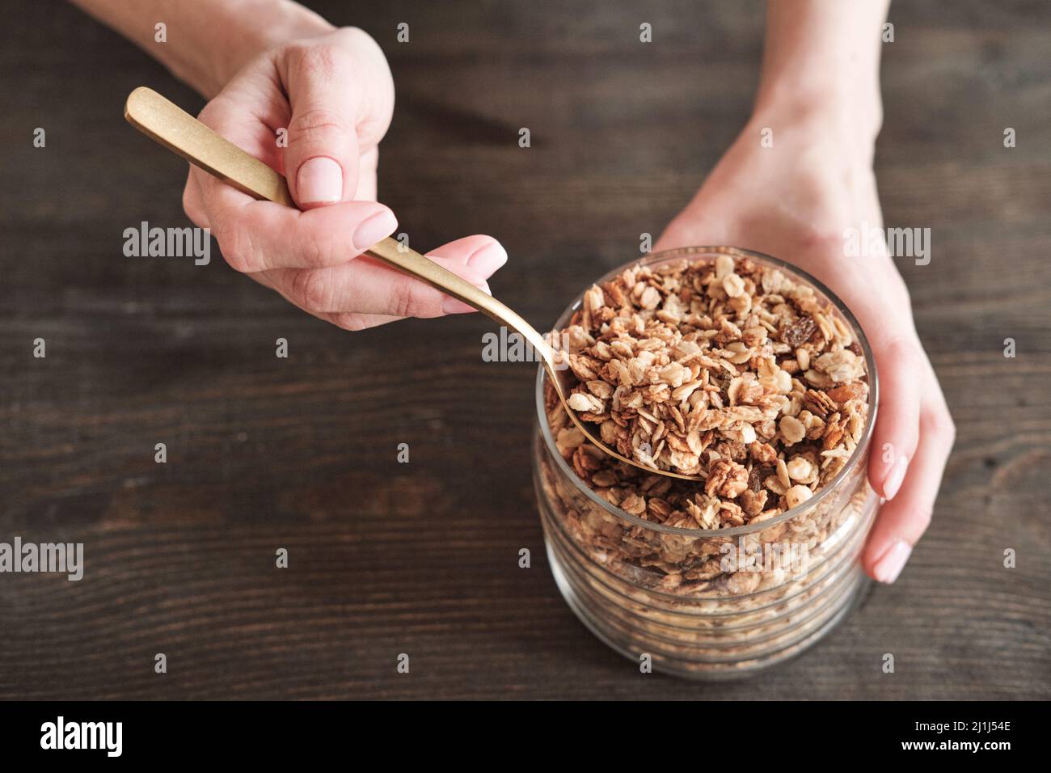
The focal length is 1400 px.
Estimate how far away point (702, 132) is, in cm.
59.2
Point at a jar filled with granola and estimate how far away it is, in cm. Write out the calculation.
Location: (725, 427)
Edge pixels: (703, 676), (715, 247)
Size in pixels = √((715 - 703)² + (676 - 247)²) = 429 px
Actual size ≈ 12.9 cm
Depth = focal length · actual size / size in pixels = 1400 · 12.9 / 429 = 42.1 cm
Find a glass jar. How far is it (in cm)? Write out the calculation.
Location: (753, 556)
Edge pixels: (555, 579), (873, 515)
Size in pixels = √((873 - 555)² + (579 - 515)²) = 324 px
Actual size ≈ 10.0 cm
Depth = focal length · actual size / size in pixels = 1400 · 10.0 / 324 = 43.2 cm
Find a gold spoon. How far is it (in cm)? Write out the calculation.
Location: (385, 251)
Edge pixels: (128, 95), (700, 478)
Size in pixels = √((700 - 128)² + (478 - 95)²) = 688 px
Actual size ≈ 20.0 cm
Depth = focal length · actual size / size in pixels = 1400 · 20.0 / 688 = 40.7 cm
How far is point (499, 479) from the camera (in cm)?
51.6
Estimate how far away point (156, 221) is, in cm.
57.8
